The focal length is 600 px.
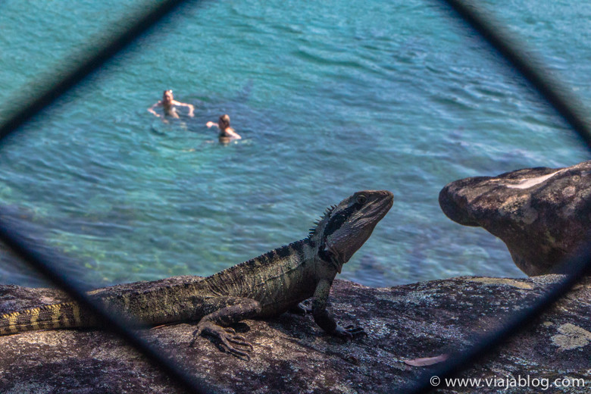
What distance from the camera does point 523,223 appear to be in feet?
16.9

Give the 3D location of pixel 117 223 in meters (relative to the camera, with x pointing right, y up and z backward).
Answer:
(-3.33, -0.50, -11.15)

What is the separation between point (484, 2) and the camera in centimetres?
102

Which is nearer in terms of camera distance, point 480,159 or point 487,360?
point 487,360

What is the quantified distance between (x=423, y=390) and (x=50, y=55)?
9.43ft

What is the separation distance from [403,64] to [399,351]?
16.9 m

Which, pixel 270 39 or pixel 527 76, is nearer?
pixel 527 76

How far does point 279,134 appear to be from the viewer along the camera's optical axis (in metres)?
15.7

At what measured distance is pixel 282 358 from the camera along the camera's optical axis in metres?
2.95

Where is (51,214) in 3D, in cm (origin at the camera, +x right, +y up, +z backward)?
(-443, -31, -1081)

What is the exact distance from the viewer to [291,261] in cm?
388

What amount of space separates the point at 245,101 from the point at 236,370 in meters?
14.6

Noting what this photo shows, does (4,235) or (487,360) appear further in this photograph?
(487,360)

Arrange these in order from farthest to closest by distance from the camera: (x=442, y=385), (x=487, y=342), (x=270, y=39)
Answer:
(x=270, y=39)
(x=442, y=385)
(x=487, y=342)

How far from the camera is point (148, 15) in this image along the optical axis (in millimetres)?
976

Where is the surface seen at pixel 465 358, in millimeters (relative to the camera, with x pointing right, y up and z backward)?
(410, -388, -1434)

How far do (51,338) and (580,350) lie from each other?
2670 millimetres

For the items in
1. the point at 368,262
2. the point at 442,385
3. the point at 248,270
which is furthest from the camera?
the point at 368,262

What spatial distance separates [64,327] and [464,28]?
2714 mm

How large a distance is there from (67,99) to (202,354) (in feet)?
6.55

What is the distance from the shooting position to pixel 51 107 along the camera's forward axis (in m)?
1.08

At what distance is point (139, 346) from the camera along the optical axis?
1.33 meters

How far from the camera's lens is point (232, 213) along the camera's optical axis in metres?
12.5
